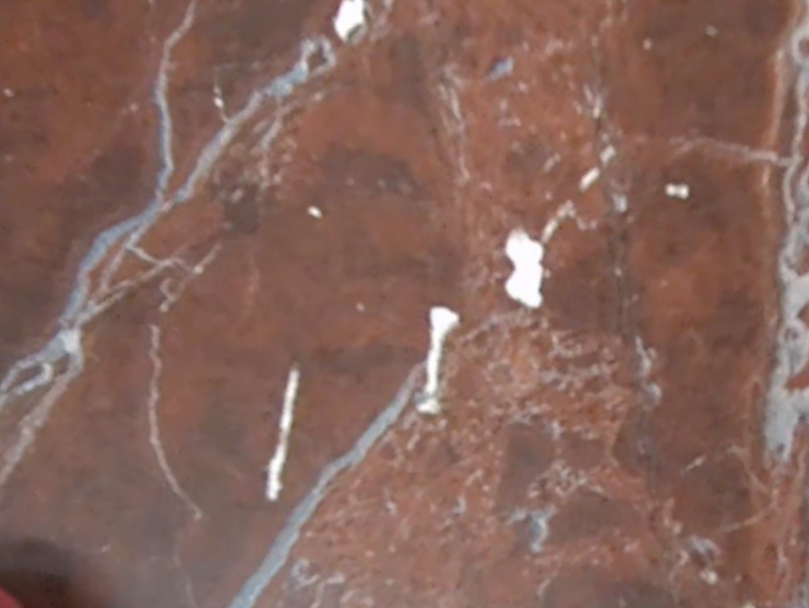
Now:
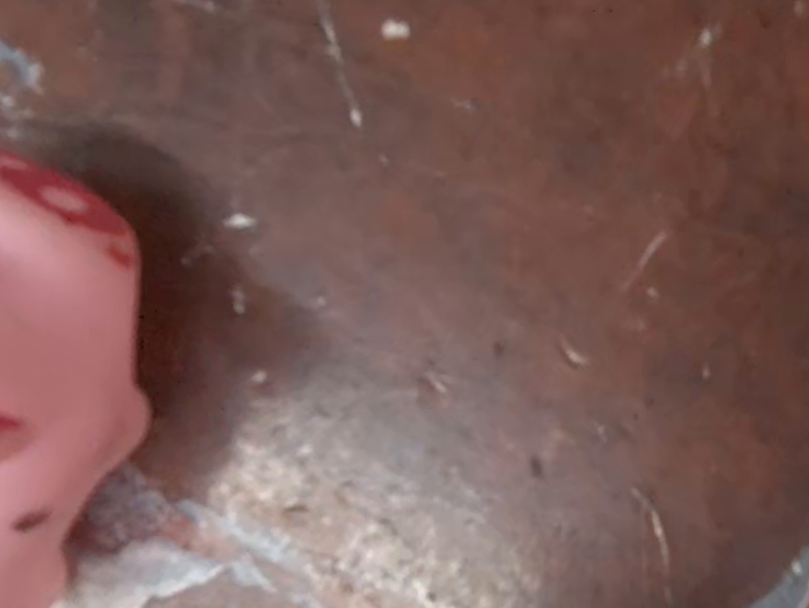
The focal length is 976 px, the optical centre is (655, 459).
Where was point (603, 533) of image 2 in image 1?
out of view
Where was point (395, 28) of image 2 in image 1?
out of view
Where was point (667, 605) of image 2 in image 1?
out of view
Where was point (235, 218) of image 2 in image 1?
out of view
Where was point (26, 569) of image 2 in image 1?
out of view
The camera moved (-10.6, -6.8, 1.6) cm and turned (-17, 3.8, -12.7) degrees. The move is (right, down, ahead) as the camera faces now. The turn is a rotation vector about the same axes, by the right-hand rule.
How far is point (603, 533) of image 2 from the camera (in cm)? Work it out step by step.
Same point in image 1: out of view, so can't triangulate
Estimated depth ≈ 9.8 cm
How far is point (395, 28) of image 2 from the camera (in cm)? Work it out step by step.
Same point in image 1: out of view, so can't triangulate
Estimated depth ≈ 9.3 cm
